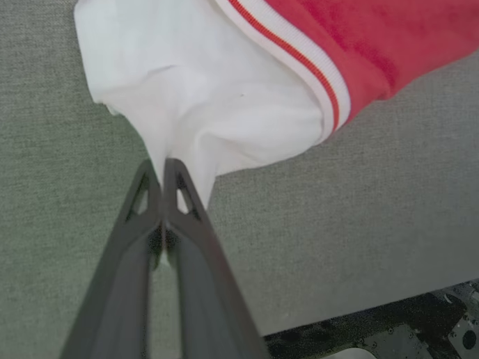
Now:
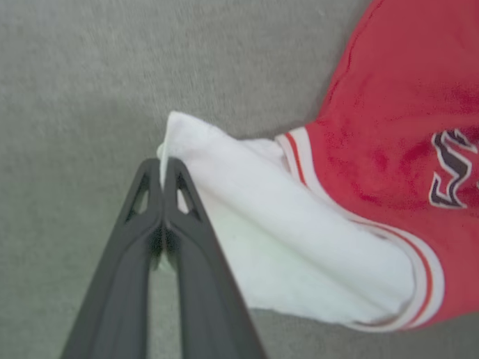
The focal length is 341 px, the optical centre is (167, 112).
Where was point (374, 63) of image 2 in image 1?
out of view
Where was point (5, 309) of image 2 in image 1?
out of view
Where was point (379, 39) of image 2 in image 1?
out of view
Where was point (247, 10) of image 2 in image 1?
out of view
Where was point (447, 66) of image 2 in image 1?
out of view
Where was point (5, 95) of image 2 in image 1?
out of view
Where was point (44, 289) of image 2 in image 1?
out of view
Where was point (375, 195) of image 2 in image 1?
out of view
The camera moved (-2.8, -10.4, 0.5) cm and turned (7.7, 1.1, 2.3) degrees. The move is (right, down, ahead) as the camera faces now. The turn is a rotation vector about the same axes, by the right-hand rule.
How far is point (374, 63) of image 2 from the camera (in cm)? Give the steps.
Same point in image 1: out of view, so can't triangulate
Depth ≈ 19.7 cm
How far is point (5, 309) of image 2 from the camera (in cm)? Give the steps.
Same point in image 1: out of view, so can't triangulate
Depth ≈ 14.8 cm
